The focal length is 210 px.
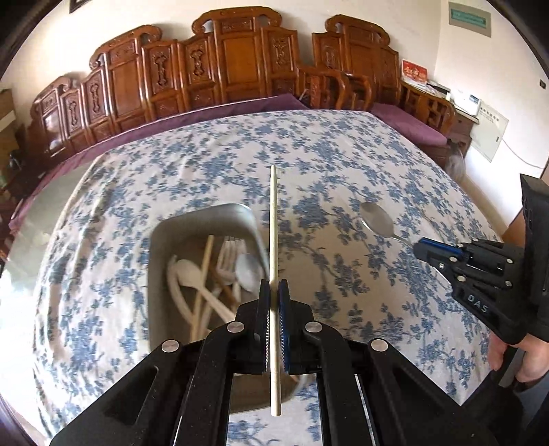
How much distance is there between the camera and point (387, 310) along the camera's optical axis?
208 mm

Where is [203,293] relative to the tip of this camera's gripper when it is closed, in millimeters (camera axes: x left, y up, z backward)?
(72, -26, -70)

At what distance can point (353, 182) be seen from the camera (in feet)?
1.159

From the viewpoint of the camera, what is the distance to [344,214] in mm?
303

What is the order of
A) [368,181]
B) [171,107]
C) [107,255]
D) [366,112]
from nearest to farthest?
[107,255] → [368,181] → [366,112] → [171,107]

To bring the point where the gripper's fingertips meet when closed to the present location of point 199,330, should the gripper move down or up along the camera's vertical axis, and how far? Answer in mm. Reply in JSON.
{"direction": "down", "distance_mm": 59}

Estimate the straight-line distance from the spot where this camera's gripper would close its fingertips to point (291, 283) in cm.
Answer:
11.0

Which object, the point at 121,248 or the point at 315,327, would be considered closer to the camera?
the point at 315,327

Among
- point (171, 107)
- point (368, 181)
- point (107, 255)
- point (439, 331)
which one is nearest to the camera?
point (439, 331)

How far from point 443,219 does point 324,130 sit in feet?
1.201

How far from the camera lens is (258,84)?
1008mm

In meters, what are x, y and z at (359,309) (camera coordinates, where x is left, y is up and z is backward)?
(-0.096, -0.085, -0.212)

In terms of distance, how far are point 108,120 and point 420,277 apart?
1.589 m

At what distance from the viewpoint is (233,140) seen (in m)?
0.459

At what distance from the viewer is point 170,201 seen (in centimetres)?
32.7

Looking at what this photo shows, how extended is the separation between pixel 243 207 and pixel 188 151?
0.308 m

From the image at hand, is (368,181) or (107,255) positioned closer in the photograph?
(107,255)

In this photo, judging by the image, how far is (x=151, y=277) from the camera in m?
0.186

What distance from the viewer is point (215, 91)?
3.222 feet

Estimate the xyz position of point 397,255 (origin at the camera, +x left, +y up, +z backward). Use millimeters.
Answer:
(-170, -30, -255)

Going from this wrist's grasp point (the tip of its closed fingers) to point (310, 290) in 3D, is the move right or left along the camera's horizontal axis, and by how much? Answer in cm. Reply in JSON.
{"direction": "right", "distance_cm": 4.1}

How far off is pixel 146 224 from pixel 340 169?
36.0cm

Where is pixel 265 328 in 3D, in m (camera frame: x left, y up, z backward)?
(0.004, -0.039, -0.081)

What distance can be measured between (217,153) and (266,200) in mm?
195

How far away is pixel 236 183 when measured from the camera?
1.145ft

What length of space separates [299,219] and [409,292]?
0.183 meters
